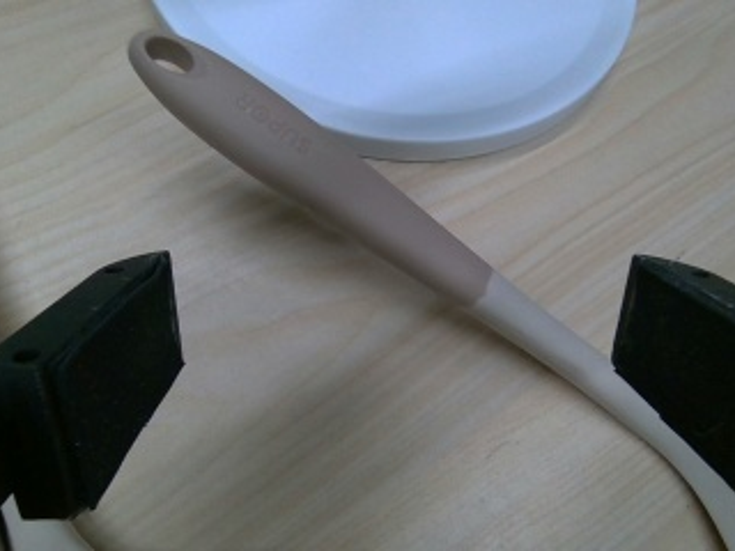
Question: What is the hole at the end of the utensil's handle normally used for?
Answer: Hanging it up

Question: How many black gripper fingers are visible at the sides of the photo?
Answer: There are two black gripper fingers.

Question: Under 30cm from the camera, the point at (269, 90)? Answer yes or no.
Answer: Yes.

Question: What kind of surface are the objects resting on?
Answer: They are resting on a light wood-grain surface.

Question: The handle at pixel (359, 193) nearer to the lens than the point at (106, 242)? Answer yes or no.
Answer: Yes.

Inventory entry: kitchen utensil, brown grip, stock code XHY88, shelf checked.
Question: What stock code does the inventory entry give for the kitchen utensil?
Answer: XHY88

